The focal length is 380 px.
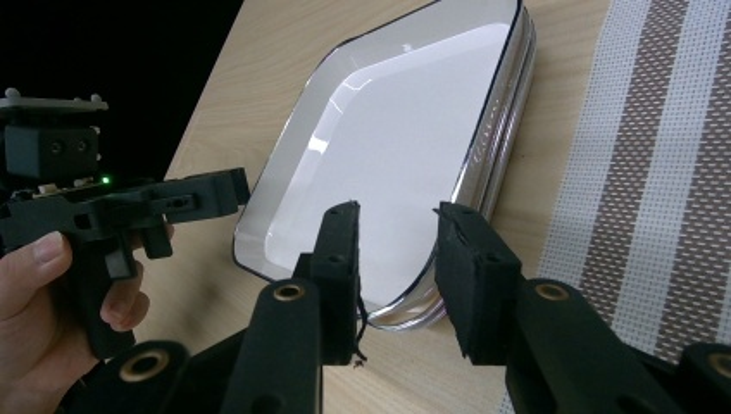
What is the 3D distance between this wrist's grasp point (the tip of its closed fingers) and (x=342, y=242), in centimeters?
3.5

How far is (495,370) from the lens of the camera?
0.133 metres

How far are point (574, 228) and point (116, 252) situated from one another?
9.05 inches

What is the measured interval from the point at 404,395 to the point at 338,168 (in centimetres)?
13.2

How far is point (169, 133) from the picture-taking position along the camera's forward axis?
575mm

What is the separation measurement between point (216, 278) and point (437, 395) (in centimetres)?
21.6

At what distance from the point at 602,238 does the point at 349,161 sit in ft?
0.460

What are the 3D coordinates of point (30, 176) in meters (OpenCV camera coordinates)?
(-0.188, -0.017, 0.209)

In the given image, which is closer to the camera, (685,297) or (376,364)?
(685,297)

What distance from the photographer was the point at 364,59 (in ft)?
0.792

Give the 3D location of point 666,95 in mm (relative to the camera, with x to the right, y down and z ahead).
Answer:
(103, -38, 127)

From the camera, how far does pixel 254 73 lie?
408 millimetres

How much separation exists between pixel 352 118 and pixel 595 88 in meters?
0.136

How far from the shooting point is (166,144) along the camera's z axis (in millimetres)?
576

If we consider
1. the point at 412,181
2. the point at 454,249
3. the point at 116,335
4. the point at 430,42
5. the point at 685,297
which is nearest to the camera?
the point at 454,249

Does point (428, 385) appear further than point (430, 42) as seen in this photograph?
No

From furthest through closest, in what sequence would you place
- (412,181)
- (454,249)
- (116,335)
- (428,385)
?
(116,335) > (412,181) > (428,385) > (454,249)

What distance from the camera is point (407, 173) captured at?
18.9cm

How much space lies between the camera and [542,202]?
0.469ft

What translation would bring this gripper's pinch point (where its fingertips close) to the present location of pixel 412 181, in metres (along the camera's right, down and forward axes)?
(0.015, -0.019, 0.072)

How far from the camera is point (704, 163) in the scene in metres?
0.113

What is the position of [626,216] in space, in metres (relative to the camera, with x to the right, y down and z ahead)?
(0.086, 0.003, 0.122)

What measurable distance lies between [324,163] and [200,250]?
0.560 ft

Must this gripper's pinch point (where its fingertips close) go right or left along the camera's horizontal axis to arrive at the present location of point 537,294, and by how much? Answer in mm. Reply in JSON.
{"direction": "right", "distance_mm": 22}

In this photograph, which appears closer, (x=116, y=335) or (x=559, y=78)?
(x=559, y=78)

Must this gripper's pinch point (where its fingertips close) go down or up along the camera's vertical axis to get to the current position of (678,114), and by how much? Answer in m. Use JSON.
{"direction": "up", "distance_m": 0.037}

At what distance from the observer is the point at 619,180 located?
12.7 centimetres
